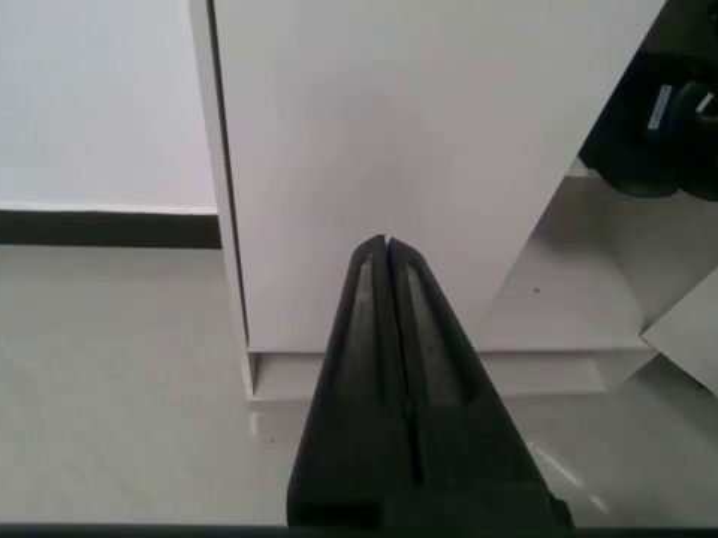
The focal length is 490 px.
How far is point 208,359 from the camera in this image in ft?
1.68

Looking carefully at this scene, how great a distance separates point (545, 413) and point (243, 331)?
35.1cm

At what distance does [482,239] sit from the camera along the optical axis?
1.071ft

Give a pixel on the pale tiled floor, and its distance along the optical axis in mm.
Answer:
(51,390), 469 mm

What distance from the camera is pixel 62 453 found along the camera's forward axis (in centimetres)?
43.6

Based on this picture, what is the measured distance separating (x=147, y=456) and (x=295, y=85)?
37.9 centimetres

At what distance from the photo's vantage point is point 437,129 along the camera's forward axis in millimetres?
257

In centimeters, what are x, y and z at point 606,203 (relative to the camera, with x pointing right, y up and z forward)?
(26.3, 7.0, 52.4)

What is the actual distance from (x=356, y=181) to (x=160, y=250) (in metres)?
0.39

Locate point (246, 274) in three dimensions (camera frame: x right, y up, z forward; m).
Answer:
(-0.078, -0.003, 0.331)

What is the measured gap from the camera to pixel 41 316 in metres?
0.51

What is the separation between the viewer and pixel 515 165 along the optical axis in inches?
10.99

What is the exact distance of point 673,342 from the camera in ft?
1.41

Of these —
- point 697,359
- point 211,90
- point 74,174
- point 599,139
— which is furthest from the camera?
point 74,174

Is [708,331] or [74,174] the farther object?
[74,174]

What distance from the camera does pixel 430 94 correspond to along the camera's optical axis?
0.793 ft

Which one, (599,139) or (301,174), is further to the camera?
(599,139)

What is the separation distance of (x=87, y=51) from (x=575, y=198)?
51.2 centimetres
